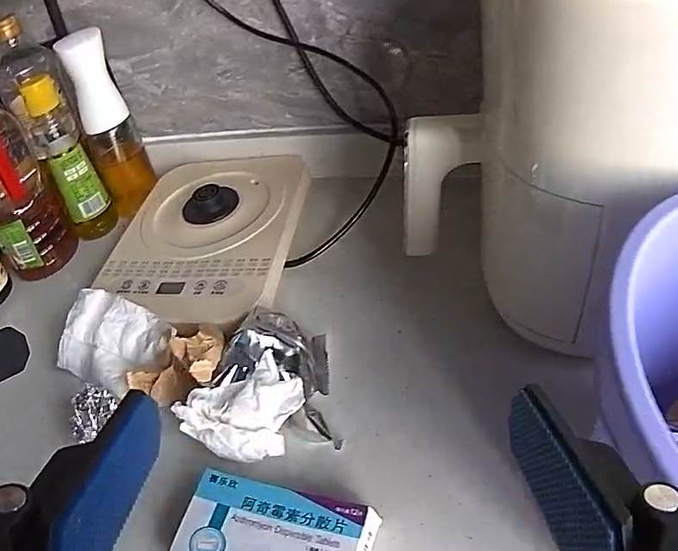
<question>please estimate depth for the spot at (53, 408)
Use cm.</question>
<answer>37.0 centimetres</answer>
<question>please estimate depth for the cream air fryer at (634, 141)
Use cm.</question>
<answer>21.4 centimetres</answer>
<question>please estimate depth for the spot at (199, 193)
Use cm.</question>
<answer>47.4 centimetres</answer>
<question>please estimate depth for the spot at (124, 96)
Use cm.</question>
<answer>53.1 centimetres</answer>
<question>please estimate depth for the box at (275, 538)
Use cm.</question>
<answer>25.9 centimetres</answer>
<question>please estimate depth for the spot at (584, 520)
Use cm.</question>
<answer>7.3 centimetres</answer>
